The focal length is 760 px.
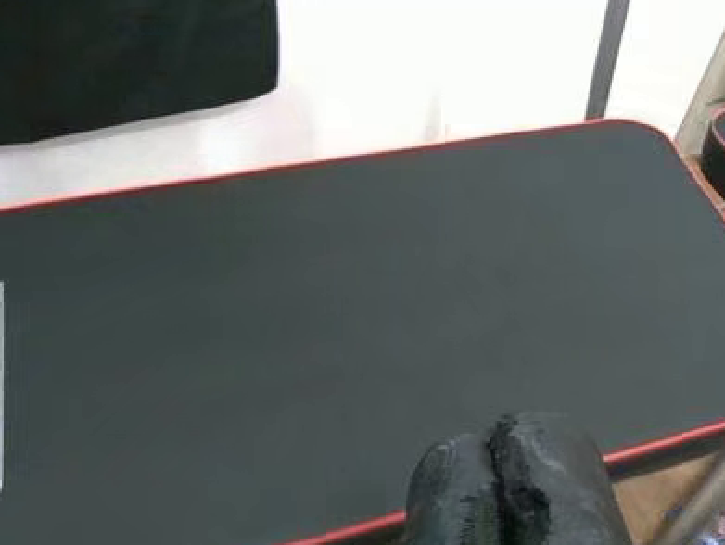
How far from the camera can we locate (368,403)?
38.6cm

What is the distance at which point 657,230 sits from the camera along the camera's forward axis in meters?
0.48

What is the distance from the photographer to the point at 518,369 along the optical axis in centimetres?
40.0

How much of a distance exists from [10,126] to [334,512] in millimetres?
433

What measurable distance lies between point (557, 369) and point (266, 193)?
8.34 inches

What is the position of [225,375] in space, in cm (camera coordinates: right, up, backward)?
(-7.0, -5.4, -39.9)

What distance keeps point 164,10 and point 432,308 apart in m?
0.33

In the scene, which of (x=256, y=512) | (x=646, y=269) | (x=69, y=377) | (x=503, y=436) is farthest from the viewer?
(x=646, y=269)

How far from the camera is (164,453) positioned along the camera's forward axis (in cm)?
36.9

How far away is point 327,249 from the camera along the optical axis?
0.46m

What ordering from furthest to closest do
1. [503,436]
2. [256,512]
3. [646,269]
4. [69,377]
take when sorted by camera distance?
[646,269], [69,377], [256,512], [503,436]

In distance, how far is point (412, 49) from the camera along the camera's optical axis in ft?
2.64

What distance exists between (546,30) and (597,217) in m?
0.46

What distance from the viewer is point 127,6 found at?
586 millimetres

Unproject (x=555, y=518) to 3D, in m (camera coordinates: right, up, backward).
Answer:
(0.018, -0.023, -0.068)

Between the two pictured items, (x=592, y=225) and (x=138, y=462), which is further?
(x=592, y=225)

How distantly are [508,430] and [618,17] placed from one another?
0.67 metres

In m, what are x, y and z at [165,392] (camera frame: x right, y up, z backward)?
(-0.099, -0.061, -0.393)

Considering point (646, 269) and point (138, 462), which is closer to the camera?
point (138, 462)

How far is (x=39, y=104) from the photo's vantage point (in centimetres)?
61.3

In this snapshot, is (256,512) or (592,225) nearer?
(256,512)

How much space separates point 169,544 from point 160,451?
4.9cm

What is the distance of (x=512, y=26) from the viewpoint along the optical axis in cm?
84.7
